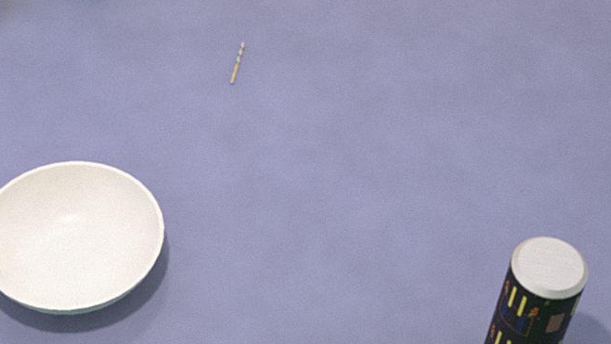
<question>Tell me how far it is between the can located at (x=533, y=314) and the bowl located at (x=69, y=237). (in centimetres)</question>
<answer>38.5 cm</answer>
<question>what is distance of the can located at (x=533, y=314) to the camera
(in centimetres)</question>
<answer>83.3 cm</answer>
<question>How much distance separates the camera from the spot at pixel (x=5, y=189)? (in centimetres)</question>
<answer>95.6 cm</answer>
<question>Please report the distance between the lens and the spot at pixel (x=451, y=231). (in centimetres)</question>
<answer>101.4 cm</answer>
